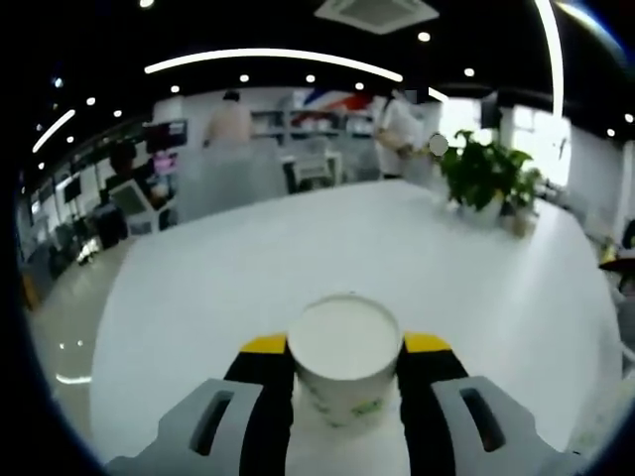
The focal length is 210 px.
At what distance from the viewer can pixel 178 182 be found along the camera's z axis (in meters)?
0.60

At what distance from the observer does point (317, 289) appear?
1.138ft

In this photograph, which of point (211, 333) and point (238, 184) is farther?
point (238, 184)

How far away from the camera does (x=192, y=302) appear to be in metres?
0.30

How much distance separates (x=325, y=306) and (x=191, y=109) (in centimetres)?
515.7

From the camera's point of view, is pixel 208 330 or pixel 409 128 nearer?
pixel 208 330

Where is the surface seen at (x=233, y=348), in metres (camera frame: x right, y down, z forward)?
(-0.139, 0.138, 0.230)

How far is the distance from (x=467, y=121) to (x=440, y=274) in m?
6.07

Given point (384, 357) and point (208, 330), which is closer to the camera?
point (384, 357)

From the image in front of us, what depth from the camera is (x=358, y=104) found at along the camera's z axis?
5061 mm

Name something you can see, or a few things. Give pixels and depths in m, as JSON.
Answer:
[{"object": "white paper cup", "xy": [344, 352], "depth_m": 0.083}]

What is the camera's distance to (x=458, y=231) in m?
0.55

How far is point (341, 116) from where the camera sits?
4685mm

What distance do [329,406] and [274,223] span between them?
56.6 centimetres

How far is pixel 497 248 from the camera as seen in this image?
0.46 metres

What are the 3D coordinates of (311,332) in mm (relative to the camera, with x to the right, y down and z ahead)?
(-13, 41, 92)

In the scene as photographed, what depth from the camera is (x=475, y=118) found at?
13.039 ft

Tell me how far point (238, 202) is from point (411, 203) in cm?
67.4
